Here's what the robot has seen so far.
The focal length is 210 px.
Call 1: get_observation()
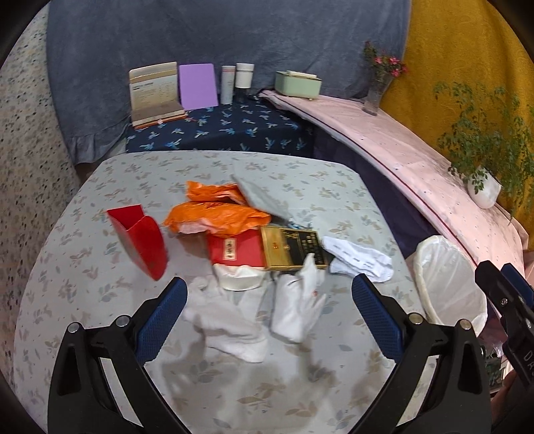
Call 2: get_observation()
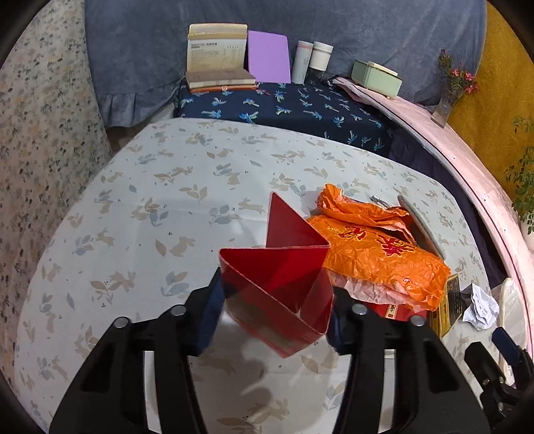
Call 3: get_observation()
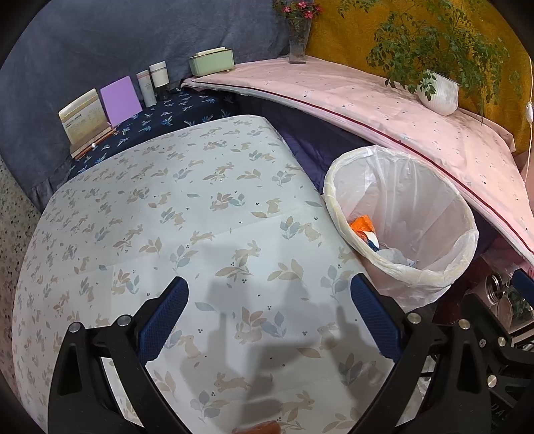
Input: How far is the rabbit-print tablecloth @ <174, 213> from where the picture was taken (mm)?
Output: 251 mm
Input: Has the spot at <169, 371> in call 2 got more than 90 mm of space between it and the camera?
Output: no
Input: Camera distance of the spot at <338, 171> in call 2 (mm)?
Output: 282 mm
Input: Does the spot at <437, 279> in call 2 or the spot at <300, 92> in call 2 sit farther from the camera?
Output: the spot at <300, 92> in call 2
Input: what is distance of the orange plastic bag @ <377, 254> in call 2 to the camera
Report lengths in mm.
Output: 126 mm
